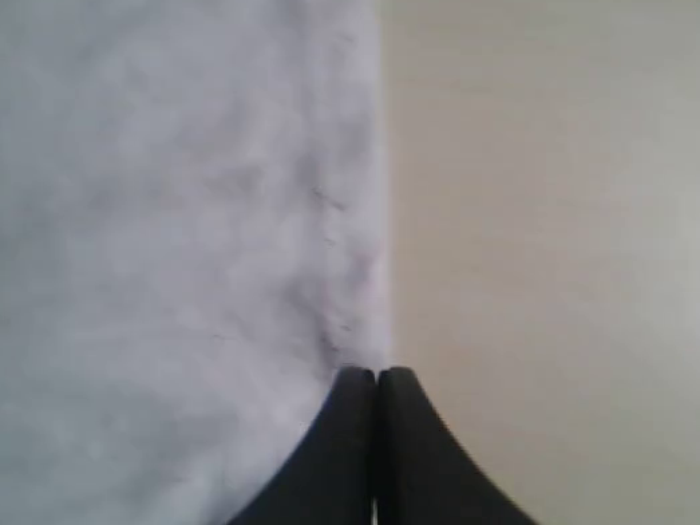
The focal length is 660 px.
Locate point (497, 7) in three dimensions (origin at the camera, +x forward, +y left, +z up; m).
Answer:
(0.174, -0.039, 0.068)

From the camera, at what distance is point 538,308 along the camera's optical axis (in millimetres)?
202

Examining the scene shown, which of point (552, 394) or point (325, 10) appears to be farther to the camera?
point (552, 394)

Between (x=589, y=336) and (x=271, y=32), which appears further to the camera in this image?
(x=589, y=336)

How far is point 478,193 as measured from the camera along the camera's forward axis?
188 mm

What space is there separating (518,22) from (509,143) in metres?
0.03

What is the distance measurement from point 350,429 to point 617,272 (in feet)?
0.46

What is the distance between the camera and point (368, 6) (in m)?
0.17

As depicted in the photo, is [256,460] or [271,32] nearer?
[271,32]

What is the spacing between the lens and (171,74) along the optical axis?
0.540ft

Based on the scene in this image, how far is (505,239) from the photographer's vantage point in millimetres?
194

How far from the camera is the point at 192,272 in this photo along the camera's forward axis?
0.18 metres

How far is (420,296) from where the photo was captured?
19.4 cm

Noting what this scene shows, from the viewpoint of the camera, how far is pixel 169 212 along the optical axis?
175mm

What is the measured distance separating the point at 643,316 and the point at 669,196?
39mm

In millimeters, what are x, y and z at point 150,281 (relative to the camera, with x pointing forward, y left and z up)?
(180, 53, -5)

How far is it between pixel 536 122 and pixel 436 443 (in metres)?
0.12

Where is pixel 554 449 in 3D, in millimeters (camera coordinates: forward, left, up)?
(217, -67, -61)

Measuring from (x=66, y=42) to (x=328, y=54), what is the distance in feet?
0.21

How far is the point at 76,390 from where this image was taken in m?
0.18

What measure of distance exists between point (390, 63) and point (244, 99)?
40 mm
